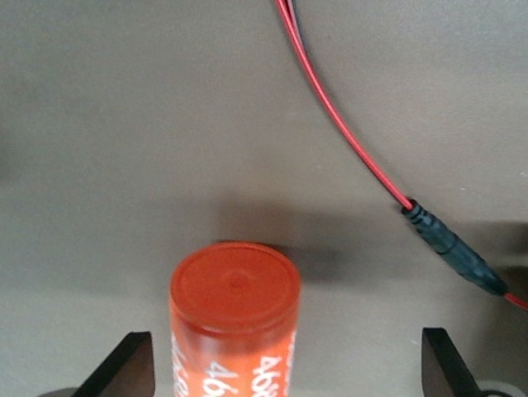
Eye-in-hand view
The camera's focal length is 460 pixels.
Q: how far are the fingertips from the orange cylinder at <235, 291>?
I estimate 27 millimeters.
